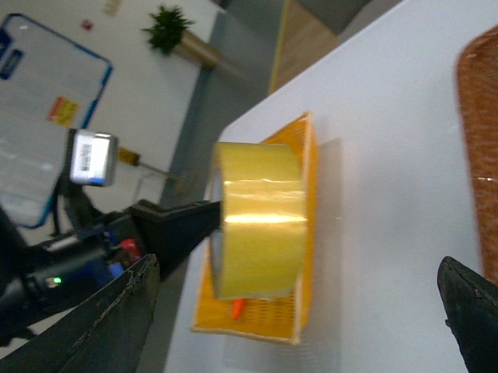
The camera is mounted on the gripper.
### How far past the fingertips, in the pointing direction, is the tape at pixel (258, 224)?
8.6 cm

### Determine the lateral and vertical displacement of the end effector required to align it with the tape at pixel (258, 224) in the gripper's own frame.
Left 1.5 cm, then down 4.7 cm

